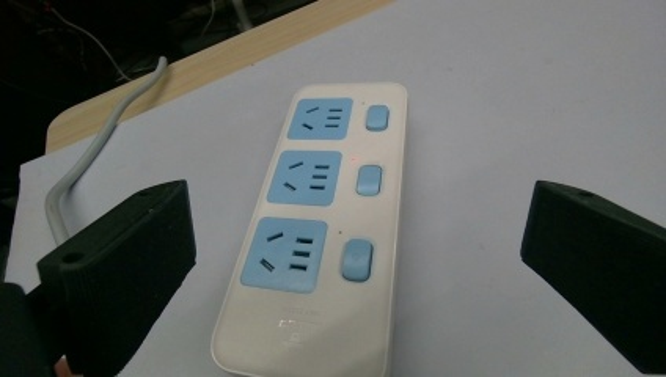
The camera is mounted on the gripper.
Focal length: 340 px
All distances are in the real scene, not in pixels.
need distance point 335,132 to point 258,338 -> approx. 10.9 cm
Would you say point 440,186 lies more than 10 cm from where the camera is? (yes/no) -> yes
How far off is point 629,76 from whoever took this picture? -> approx. 21.3 cm
Is point 335,132 less than 40 cm from the camera? (yes/no) -> yes
